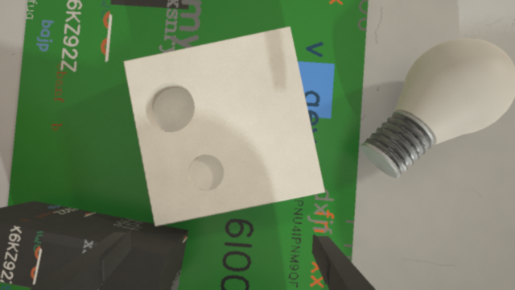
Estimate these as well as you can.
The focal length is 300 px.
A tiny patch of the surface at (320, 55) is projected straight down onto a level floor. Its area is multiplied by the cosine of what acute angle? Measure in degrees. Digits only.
0
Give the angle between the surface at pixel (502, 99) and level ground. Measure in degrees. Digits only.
31
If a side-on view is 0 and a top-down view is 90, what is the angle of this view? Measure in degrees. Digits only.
88
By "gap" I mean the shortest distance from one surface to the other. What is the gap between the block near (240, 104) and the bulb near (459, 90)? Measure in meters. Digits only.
0.025
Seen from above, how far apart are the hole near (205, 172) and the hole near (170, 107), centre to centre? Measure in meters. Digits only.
0.040
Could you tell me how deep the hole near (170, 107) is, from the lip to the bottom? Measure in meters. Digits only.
0.011
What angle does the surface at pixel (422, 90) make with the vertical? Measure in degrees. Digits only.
36
